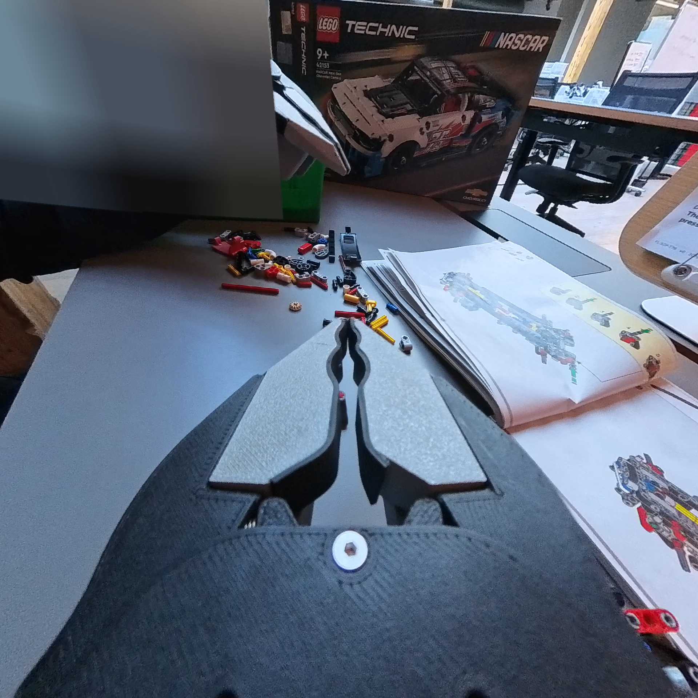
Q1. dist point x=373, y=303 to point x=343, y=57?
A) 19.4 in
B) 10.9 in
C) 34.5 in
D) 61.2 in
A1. A

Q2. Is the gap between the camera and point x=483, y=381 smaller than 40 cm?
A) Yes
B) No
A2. A

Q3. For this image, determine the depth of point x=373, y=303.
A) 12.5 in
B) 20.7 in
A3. A

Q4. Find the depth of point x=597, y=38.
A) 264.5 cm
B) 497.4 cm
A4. B

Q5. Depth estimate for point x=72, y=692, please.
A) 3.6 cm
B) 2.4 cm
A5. A

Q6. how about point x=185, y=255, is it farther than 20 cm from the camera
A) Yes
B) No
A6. A

